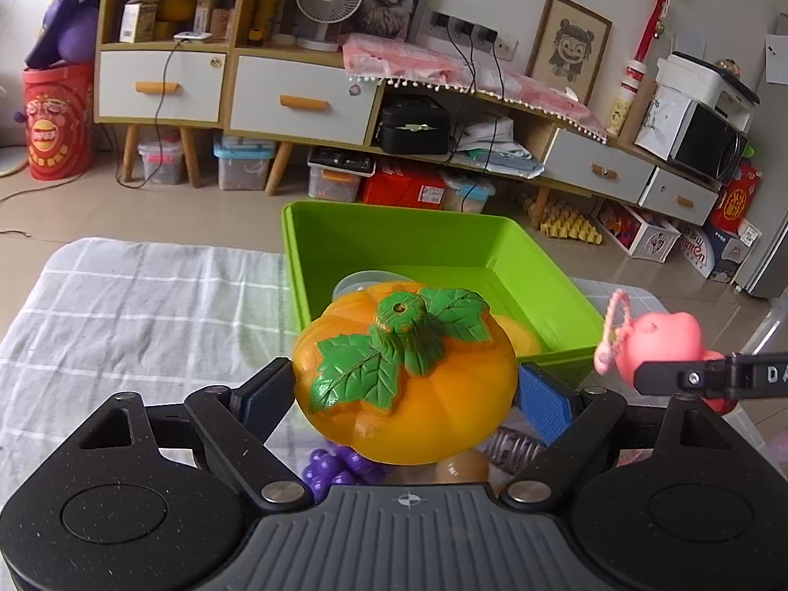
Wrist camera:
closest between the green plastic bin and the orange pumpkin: The orange pumpkin.
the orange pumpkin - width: 7 cm.
